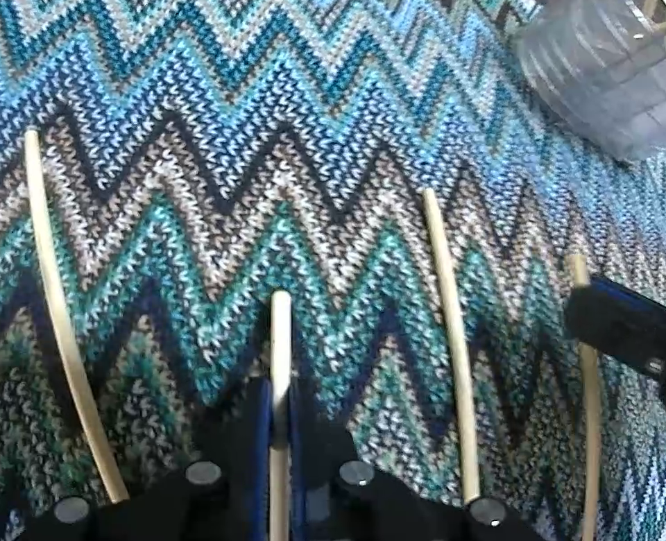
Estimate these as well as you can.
Checking: how far is the surface at x=461, y=529 from the zigzag knit cloth near x=218, y=89?
around 6 inches
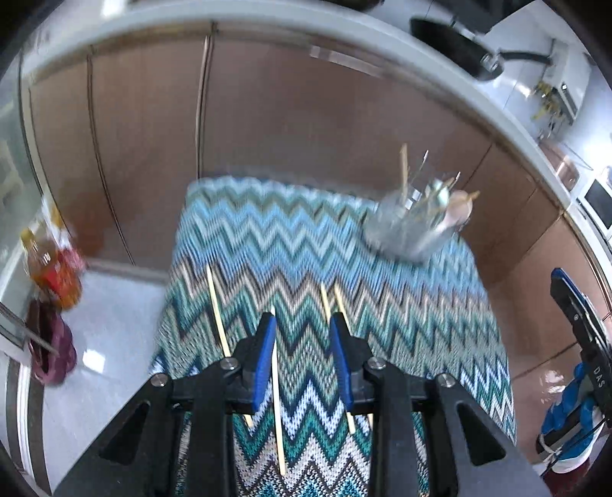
Checking: how far is the zigzag-patterned cloth near x=306, y=249 from the surface at x=359, y=180?
around 8 inches
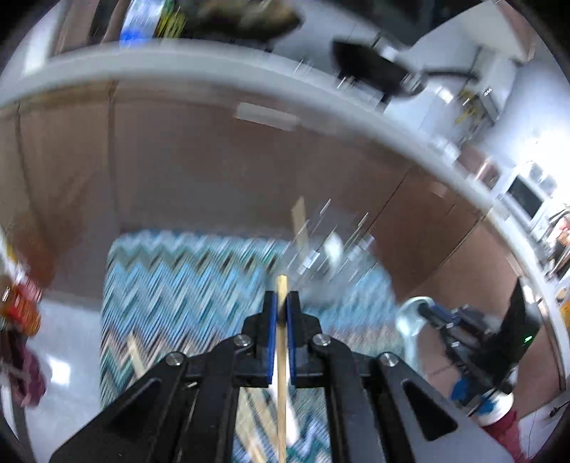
Checking: how far is the black pan near x=374, y=72 from the brown cardboard wall near x=213, y=171?
around 19 inches
